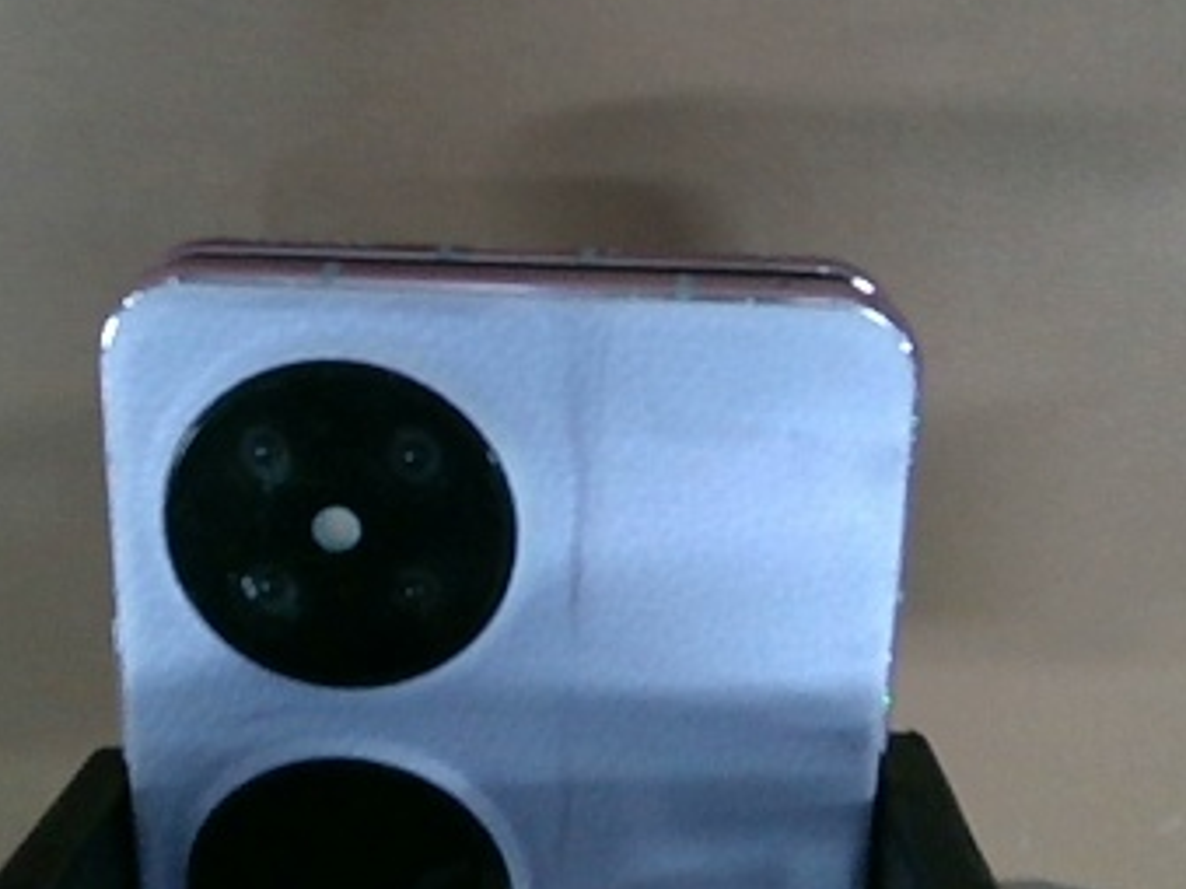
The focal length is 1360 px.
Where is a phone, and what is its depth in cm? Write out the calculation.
Pixel: (509, 551)
Opposite edges: (121, 647), (886, 672)
Span in the image = √((886 - 121)² + (672 - 647)²) = 765 px
Actual span ≈ 6.9 cm
Distance from the camera = focal length · actual span / span in the image = 1360 · 6.9 / 765 = 12.3 cm
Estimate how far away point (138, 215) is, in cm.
17.5
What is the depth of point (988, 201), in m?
0.170
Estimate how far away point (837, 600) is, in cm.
12.0
